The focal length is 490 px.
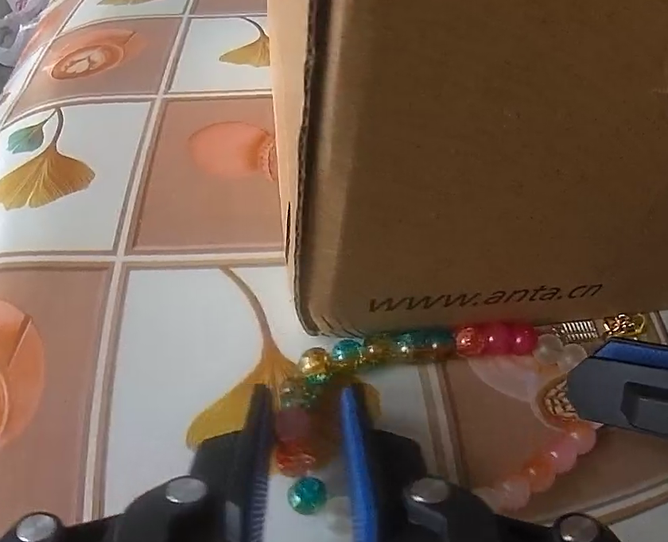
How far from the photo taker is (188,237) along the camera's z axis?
16.3cm

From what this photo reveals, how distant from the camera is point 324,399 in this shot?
0.132 meters

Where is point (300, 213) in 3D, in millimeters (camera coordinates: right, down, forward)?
(-7, -12, 101)

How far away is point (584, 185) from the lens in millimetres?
98

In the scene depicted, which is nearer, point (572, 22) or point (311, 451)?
point (572, 22)

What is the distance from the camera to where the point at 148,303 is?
0.475 ft

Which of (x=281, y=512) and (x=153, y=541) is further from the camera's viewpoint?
(x=281, y=512)

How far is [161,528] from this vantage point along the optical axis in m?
0.063

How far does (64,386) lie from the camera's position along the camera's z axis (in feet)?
0.408

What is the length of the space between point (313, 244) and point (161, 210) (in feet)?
0.282

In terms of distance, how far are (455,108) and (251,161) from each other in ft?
0.406

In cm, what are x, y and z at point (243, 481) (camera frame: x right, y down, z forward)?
(-1.5, 3.7, 7.9)

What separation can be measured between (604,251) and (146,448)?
5.35 inches

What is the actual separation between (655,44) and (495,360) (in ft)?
0.344

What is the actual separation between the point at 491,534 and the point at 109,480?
97 millimetres

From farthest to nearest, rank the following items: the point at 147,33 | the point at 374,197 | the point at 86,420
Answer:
the point at 147,33, the point at 86,420, the point at 374,197

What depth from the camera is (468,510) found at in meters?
0.070

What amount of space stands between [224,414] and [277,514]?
0.103ft

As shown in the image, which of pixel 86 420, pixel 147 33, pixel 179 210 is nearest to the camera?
pixel 86 420

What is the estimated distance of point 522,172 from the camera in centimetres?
9.3

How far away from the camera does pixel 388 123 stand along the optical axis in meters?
0.080

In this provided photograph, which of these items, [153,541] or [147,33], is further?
[147,33]

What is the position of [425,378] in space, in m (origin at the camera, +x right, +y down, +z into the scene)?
(0.027, 0.032, 0.140)
